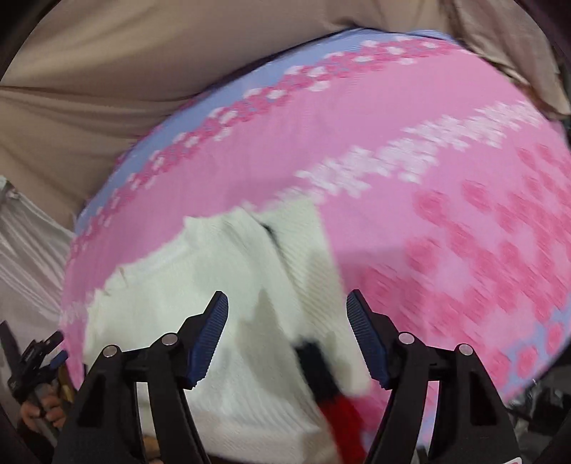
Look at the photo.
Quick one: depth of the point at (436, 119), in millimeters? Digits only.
215
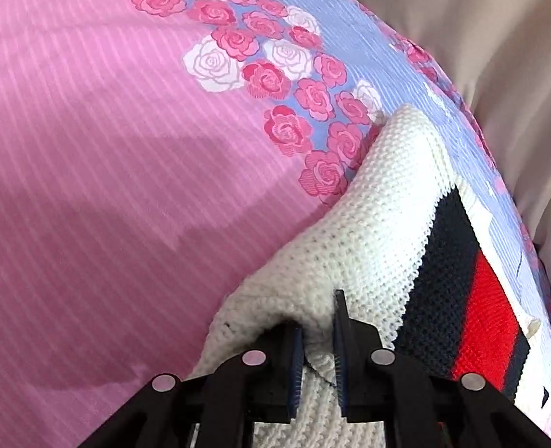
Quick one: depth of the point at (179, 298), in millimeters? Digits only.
102
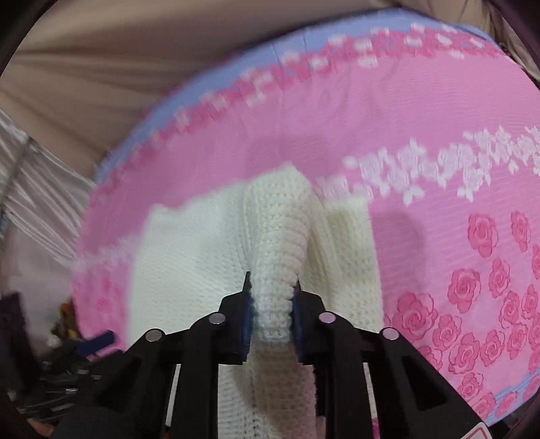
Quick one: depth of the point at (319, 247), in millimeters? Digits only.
149
